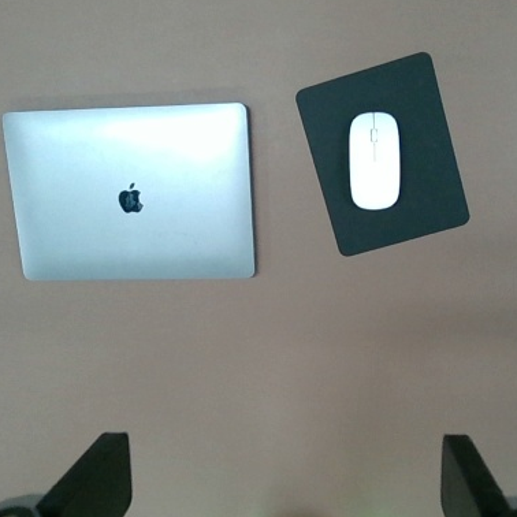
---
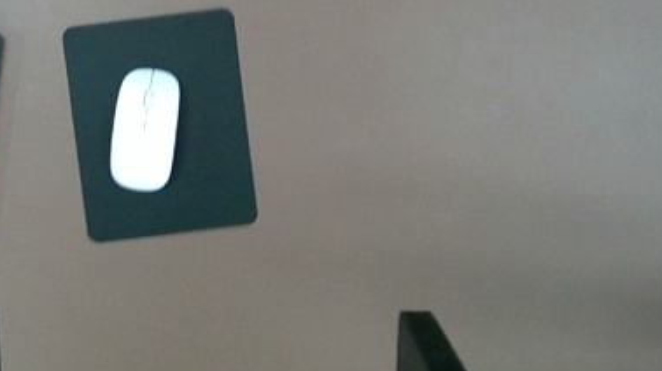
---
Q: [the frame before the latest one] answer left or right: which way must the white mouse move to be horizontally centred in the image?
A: left
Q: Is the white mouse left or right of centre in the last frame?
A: left
